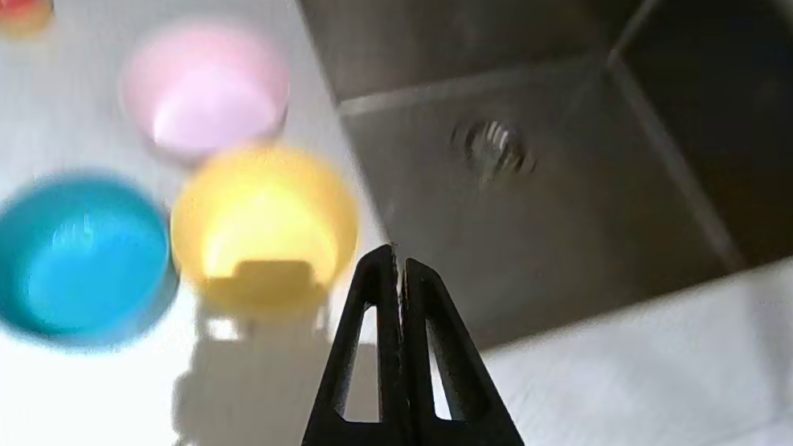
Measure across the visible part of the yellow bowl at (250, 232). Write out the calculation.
Physical size ≈ 12.6 cm
Edge pixels: (171, 236), (357, 227)
Size in pixels = √((357 − 171)² + (236 − 227)²) = 186 px
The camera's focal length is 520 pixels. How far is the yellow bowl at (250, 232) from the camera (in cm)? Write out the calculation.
Distance = focal length × physical size / size in pixels = 520 × 12.6 / 186 = 35.2 cm
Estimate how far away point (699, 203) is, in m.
0.687
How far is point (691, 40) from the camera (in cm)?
65.4
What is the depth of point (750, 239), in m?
0.635
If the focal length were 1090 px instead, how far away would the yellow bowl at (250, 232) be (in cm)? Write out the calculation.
Distance = focal length × physical size / size in pixels = 1090 × 12.6 / 186 = 73.8 cm
